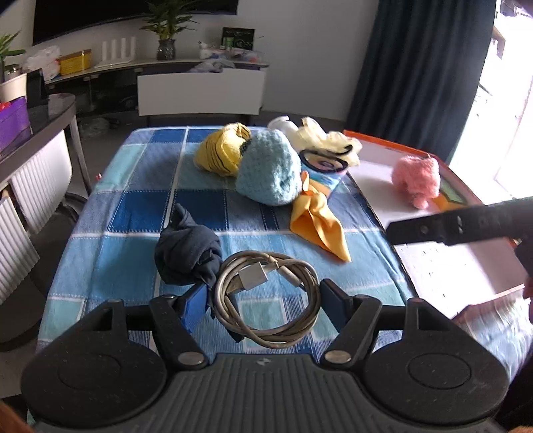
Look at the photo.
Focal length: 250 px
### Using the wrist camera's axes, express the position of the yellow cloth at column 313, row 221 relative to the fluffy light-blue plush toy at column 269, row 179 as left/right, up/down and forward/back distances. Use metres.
Right: 0.043 m / down: 0.038 m / forward: 0.014 m

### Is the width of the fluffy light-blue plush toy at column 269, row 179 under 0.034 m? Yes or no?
No

